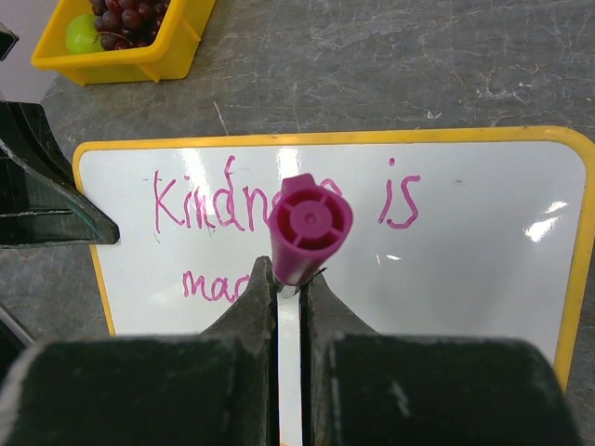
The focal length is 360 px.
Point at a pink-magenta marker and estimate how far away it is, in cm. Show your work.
Position in the image: (310, 217)
Endpoints: (272, 211), (331, 254)
Size in the image = √((331 - 272)² + (254 - 211)²) = 73 px
True size ≈ 1.3 cm
Depth = focal length · true size / size in the image = 360 · 1.3 / 73 = 6.4 cm
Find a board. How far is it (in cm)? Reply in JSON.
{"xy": [469, 242], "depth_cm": 15.7}
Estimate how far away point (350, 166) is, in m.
0.17
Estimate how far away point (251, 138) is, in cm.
19.2
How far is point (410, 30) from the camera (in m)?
0.35
